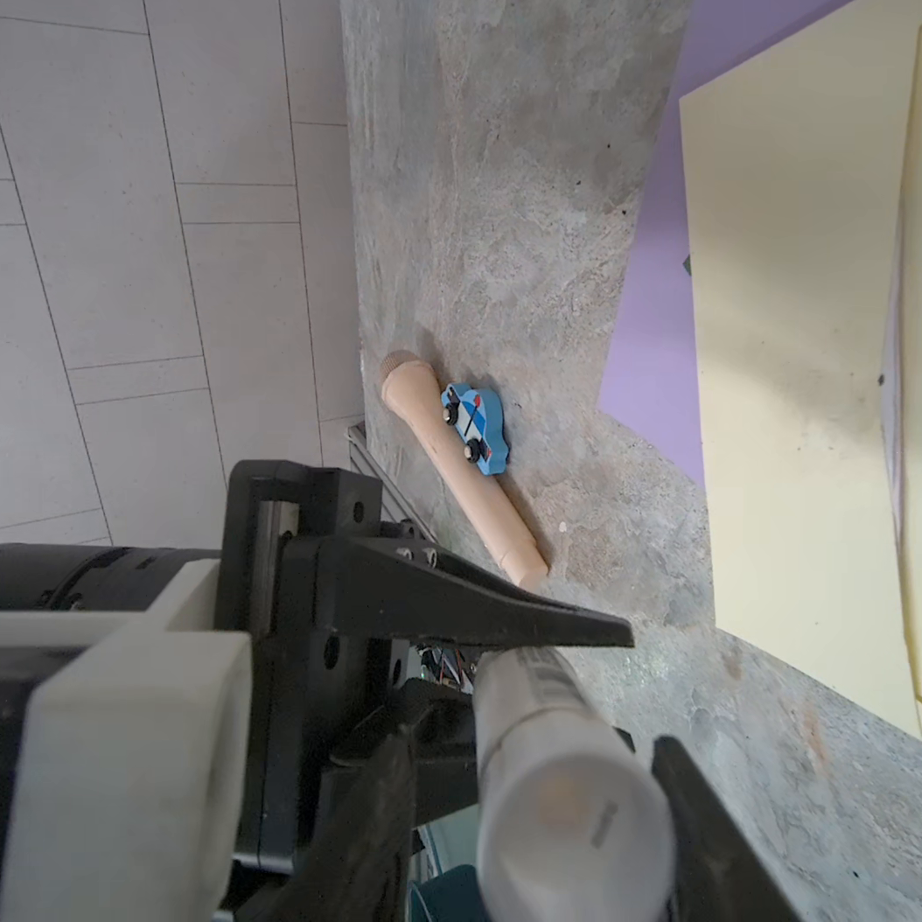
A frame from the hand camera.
In the picture, do the jaws of the gripper sit to the left or to the right of the pale yellow envelope near (842, 418)?
=> left
is the letter near (890, 401) too far away for the fingertips if they can only reach 10 inches?
=> no
Is the gripper's fingertip position past the pale yellow envelope near (842, 418) after moving 9 inches forward?
=> yes
